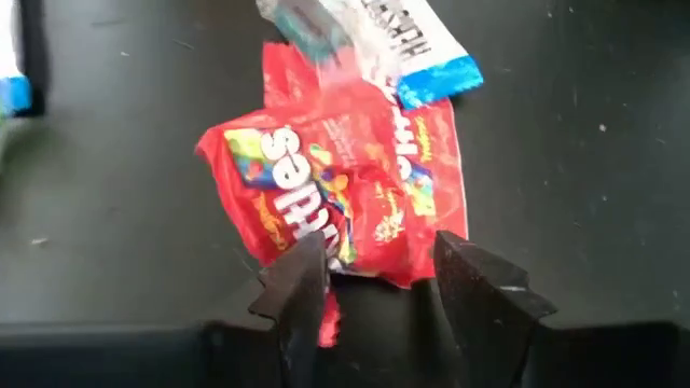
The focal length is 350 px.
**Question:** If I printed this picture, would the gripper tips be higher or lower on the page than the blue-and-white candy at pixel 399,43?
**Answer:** The gripper tips are lower in the picture.

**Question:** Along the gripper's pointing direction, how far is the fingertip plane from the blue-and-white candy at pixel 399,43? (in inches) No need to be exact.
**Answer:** About 2 inches.

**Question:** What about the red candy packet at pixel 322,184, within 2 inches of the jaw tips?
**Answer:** yes

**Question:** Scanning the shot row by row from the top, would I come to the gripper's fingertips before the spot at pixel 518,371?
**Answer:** Yes.

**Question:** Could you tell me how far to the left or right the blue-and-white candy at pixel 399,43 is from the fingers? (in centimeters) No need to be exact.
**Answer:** It comes to 1 centimeter right.

